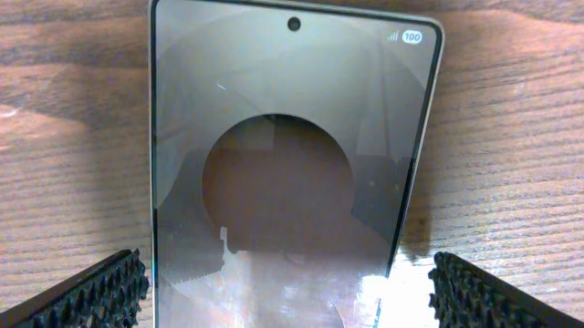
If the end effector should aim straight at the phone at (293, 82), what in-plane move is needed?
A: right by 0.1 centimeters, up by 5.7 centimeters B: right by 0.1 centimeters, down by 5.7 centimeters
=> A: right by 0.1 centimeters, up by 5.7 centimeters
By how much should the gripper move forward to bring its tips level with the phone?
A: 4.3 centimeters B: 2.2 centimeters C: 1.1 centimeters
=> C: 1.1 centimeters
